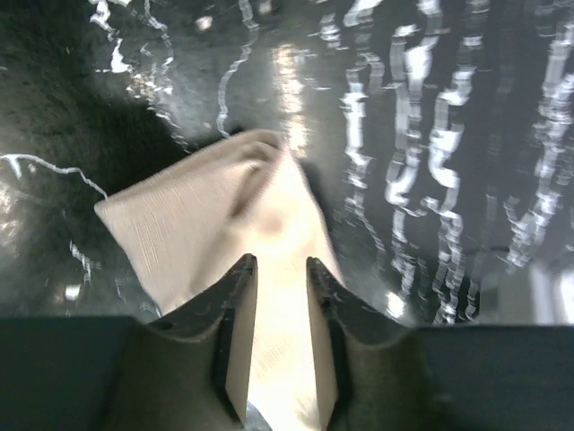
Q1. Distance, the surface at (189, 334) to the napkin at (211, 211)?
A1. Roughly 80mm.

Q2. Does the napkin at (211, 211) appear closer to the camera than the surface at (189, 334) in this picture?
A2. No.

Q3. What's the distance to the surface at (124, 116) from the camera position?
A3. Roughly 136mm.

